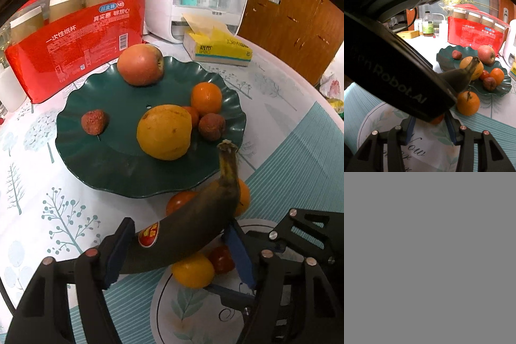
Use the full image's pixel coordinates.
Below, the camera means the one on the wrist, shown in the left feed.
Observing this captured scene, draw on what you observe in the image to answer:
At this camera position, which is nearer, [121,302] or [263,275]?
[263,275]

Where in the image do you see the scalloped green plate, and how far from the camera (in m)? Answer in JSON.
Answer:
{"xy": [115, 169], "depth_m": 0.159}

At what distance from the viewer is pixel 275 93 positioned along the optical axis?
262mm

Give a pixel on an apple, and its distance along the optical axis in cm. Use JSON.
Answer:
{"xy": [140, 65], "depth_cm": 18.2}

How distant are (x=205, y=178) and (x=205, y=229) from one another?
0.055 m

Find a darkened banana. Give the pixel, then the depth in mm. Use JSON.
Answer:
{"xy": [191, 225], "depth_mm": 102}

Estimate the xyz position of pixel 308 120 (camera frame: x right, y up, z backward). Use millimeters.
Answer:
(286, 114, -242)

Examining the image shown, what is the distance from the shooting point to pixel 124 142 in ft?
0.597

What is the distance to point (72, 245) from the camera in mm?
134

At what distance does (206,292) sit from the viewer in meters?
0.123

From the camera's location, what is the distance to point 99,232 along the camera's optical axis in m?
0.143

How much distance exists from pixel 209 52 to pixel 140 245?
13.74 inches

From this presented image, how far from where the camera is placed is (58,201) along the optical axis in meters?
0.152

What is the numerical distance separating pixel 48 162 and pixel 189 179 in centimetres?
18.4

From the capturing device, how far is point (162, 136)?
0.444 feet

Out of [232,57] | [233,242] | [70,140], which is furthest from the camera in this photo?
[232,57]

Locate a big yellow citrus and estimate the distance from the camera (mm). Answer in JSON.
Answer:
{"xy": [164, 132], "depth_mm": 135}

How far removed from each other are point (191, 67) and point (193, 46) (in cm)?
8.3

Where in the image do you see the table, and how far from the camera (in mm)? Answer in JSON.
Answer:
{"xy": [297, 169], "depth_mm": 188}

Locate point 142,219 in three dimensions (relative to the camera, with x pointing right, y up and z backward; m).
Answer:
(-0.029, -0.046, -0.152)

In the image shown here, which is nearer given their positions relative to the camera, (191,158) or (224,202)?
(224,202)

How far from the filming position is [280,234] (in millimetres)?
107
